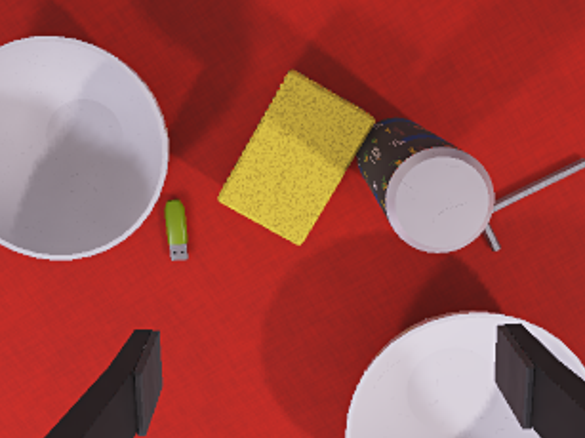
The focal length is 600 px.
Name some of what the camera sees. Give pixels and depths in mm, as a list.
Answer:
- bowl [54,147]: 413 mm
- hex key [530,191]: 422 mm
- sponge [296,157]: 380 mm
- USB stick [176,229]: 427 mm
- can [425,185]: 289 mm

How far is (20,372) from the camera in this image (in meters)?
0.47

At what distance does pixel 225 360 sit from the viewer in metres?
0.46

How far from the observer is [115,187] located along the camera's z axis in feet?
1.37

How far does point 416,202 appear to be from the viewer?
29.2 cm

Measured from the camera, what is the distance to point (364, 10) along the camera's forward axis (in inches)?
15.45

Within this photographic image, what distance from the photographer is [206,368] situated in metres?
0.47

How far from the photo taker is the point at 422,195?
0.953 ft

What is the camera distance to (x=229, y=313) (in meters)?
0.45
